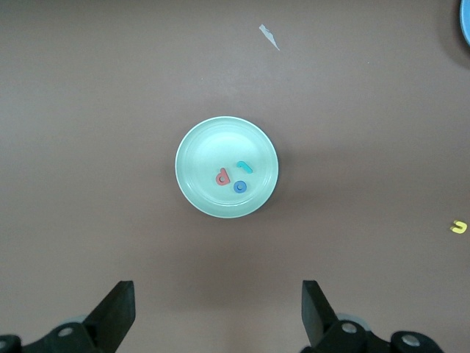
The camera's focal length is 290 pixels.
> How far is the green plate near (192,158) beyond where the jaws currently end, along the gripper axis (metres)? Digits only.
0.400
> How far do the fingertips need to slide left or right to match up with the green plate near (192,158) (metres)? Digits only. Use signs: + is right.
-0.077
> up/down in my cam frame to face the green plate near (192,158)
up
